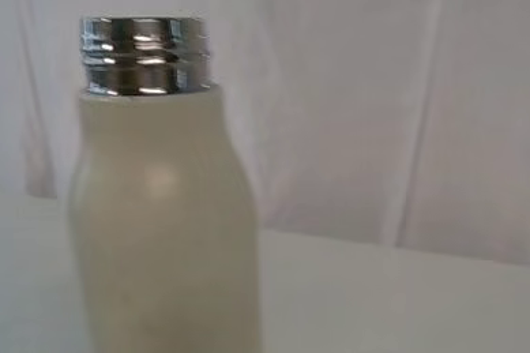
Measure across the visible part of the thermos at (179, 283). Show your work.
Actual size: about 6.5 cm
Endpoints: (84, 294), (257, 275)
Apparent size = sqrt((257 - 84)^2 + (294 - 275)^2) = 174 px
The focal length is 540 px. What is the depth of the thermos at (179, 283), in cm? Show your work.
Distance = focal length * actual size / apparent size = 540 * 6.5 / 174 = 20.2 cm
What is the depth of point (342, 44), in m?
0.555
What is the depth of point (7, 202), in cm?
71.3
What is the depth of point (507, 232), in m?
0.571
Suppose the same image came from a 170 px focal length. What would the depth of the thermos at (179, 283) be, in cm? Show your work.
Distance = focal length * actual size / apparent size = 170 * 6.5 / 174 = 6.4 cm
